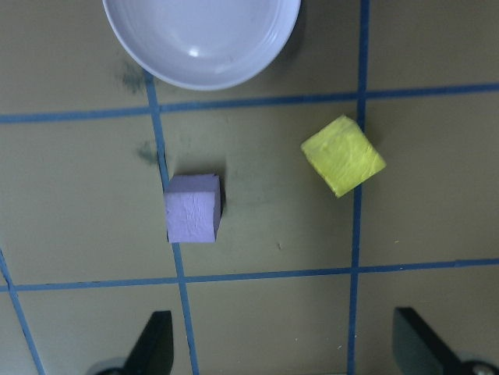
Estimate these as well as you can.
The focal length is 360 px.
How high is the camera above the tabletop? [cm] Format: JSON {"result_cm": 42.3}
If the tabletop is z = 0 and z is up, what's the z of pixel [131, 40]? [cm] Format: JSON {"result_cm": 1.8}
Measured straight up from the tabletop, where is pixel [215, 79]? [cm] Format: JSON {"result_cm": 1.6}
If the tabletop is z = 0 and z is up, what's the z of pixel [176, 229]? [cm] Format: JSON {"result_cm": 6.0}
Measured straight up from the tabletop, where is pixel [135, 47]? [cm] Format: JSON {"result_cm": 2.1}
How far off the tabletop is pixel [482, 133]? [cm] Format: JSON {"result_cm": 0.0}
